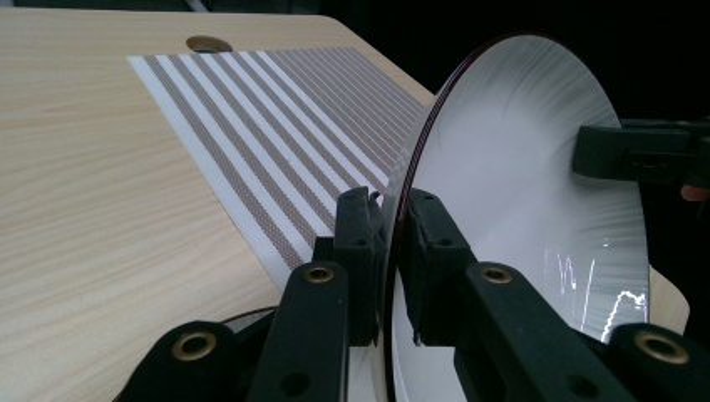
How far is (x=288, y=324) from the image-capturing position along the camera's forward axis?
5.8 centimetres

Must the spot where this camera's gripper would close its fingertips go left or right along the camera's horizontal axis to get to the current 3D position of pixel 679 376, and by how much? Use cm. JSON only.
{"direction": "right", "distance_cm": 3.6}

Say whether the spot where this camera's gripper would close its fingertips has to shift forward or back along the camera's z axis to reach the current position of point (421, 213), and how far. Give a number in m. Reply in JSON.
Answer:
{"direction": "back", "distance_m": 0.023}

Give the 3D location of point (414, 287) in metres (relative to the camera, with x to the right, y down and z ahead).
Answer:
(0.013, 0.019, 0.082)

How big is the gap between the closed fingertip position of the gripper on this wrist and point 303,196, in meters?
0.187

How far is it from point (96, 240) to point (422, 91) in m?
0.420

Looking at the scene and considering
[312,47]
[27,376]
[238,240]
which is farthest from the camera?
[312,47]

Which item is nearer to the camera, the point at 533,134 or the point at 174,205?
the point at 533,134

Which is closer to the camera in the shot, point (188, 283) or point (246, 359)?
point (246, 359)

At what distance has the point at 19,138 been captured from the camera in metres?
0.248

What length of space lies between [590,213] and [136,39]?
0.434 meters

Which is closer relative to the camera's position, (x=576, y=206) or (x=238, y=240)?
(x=576, y=206)

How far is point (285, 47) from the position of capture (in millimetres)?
465

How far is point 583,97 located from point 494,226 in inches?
2.84

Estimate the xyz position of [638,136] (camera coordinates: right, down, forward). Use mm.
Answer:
(126, -29, 160)

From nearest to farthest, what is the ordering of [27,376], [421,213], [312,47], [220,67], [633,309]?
[421,213] < [27,376] < [633,309] < [220,67] < [312,47]

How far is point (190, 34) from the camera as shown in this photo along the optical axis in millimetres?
416

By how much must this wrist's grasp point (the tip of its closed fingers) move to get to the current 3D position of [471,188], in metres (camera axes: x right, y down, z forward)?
(0.043, -0.013, 0.050)

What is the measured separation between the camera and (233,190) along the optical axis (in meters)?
0.275

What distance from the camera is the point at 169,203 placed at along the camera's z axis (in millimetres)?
250

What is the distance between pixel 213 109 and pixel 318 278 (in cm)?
30.7

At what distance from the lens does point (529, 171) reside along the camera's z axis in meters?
0.178

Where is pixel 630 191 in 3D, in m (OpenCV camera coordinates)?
(0.148, -0.005, 0.194)

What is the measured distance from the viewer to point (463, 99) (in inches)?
5.52

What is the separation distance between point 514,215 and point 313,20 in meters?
0.495

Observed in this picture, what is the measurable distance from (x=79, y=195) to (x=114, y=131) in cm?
6.9

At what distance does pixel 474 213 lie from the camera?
167mm
